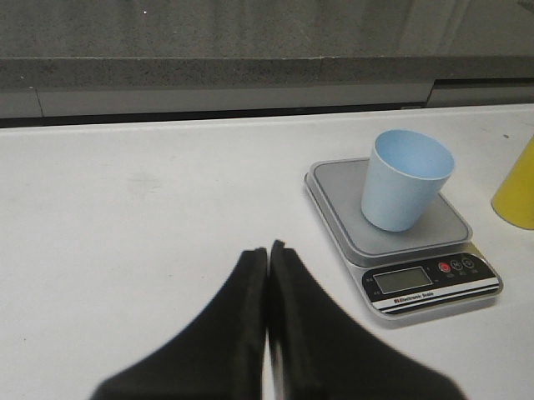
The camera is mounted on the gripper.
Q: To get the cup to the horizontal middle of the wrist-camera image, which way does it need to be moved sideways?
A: left
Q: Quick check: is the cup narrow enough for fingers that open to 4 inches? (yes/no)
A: yes
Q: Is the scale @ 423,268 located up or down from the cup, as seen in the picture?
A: down
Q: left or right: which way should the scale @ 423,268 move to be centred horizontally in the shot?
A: left
